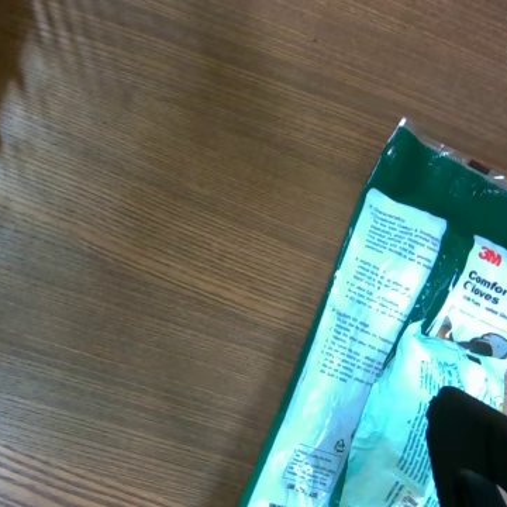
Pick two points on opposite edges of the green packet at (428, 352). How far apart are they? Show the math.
Physical span ~ 11.1 cm
Edge pixels: (318, 310), (502, 381)
Apparent span = sqrt((502 - 318)**2 + (381 - 310)**2) = 197 px
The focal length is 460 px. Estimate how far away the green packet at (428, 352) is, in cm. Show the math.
Distance from the camera = focal length * physical span / apparent span = 460 * 11.1 / 197 = 25.9 cm
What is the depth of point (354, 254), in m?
0.273
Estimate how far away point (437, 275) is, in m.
0.276
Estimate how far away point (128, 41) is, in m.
0.273
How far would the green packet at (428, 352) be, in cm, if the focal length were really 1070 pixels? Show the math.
Distance from the camera = focal length * physical span / apparent span = 1070 * 11.1 / 197 = 60.3 cm
